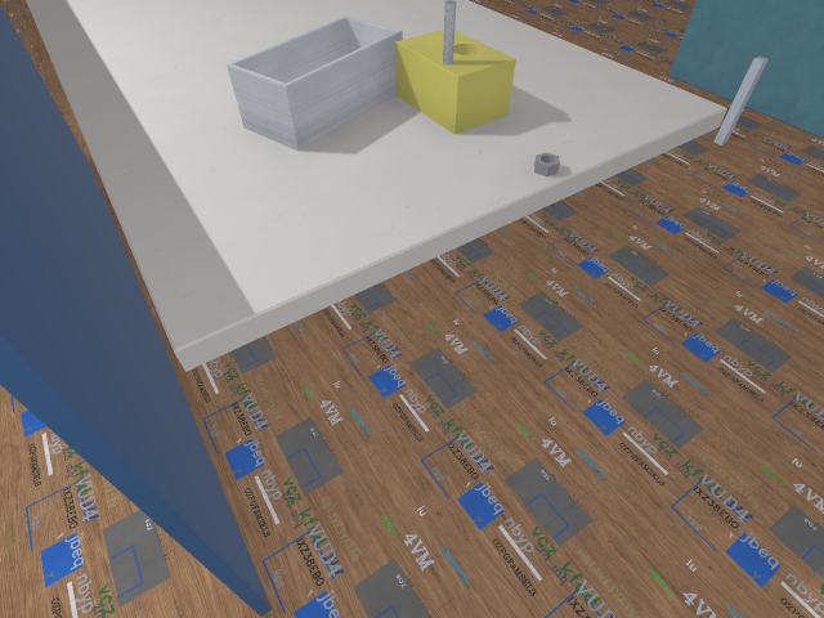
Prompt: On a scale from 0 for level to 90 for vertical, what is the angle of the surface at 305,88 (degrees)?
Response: 90 degrees

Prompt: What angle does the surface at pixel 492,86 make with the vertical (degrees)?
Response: 0 degrees

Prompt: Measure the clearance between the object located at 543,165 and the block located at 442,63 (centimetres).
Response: 10.9 cm

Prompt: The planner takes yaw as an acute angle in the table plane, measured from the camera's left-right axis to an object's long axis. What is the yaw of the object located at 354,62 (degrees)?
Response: 53 degrees

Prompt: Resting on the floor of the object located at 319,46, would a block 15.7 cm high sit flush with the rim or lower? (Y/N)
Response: N

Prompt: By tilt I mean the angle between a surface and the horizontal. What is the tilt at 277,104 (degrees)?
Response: 90 degrees

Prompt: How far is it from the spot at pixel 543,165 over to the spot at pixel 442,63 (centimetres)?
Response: 18.0 cm

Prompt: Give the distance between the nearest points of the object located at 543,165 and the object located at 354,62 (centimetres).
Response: 24.4 cm

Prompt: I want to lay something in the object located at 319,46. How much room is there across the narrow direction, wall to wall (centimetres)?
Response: 9.0 cm

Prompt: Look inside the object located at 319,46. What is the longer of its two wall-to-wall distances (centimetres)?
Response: 20.0 cm

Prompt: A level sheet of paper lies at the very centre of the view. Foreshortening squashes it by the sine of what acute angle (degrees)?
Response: 48 degrees

